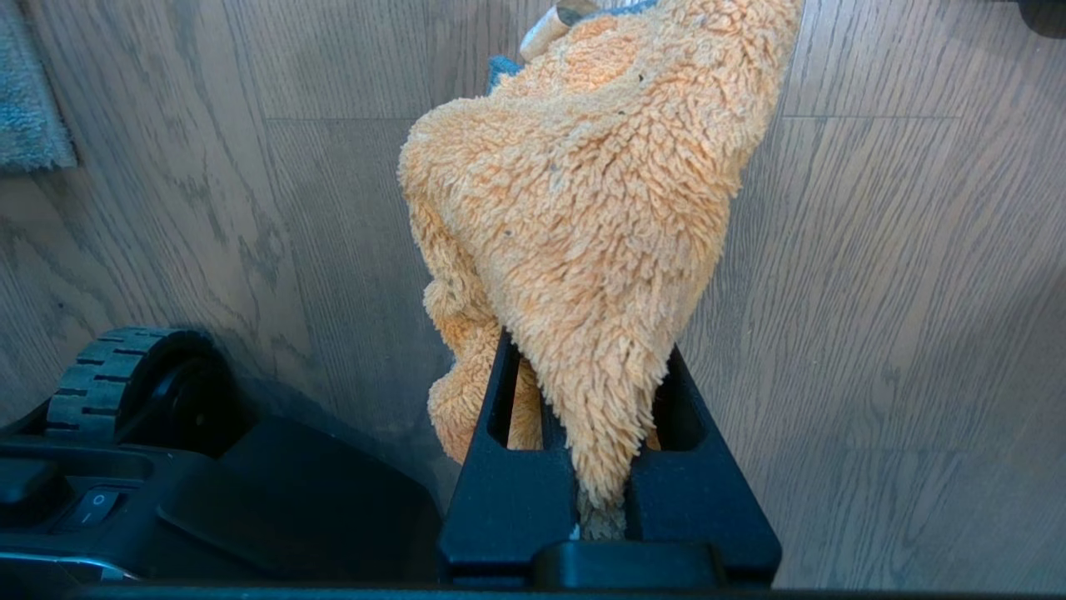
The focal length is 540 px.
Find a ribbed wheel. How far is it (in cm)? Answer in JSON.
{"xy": [109, 382], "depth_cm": 38.9}
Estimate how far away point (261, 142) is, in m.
0.411
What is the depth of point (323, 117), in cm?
40.0
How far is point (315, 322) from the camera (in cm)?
48.1
